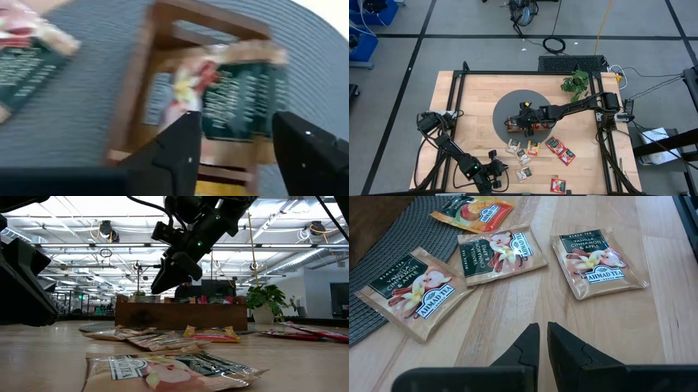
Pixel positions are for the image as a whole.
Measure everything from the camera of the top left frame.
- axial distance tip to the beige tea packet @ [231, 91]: 1.0 in
